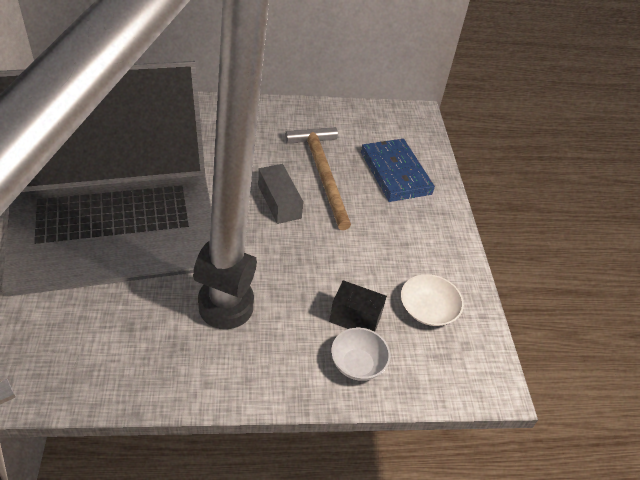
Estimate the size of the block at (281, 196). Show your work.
Real span ≈ 11.8 cm
Edge pixels: (267, 167), (293, 219)
Span in the image = √((293 − 267)² + (219 − 167)²) = 58 px
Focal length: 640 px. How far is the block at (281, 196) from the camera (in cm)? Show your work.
Distance = focal length × real span / span in the image = 640 × 11.8 / 58 = 130.2 cm
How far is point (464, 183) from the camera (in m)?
2.284
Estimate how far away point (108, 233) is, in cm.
113.4
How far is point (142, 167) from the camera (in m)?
1.224
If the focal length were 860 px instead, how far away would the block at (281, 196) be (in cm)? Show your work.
Distance = focal length × real span / span in the image = 860 × 11.8 / 58 = 175.0 cm
